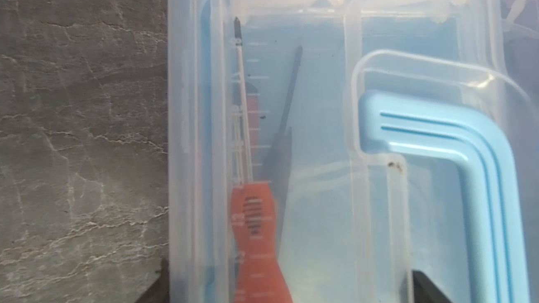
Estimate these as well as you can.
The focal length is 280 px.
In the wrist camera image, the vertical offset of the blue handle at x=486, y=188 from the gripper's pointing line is 31 mm up.
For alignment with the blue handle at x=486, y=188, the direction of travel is right.
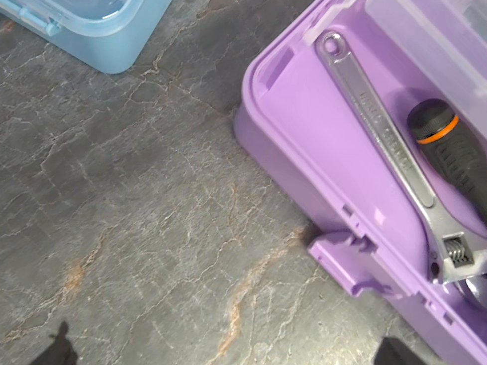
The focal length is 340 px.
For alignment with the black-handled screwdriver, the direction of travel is right.
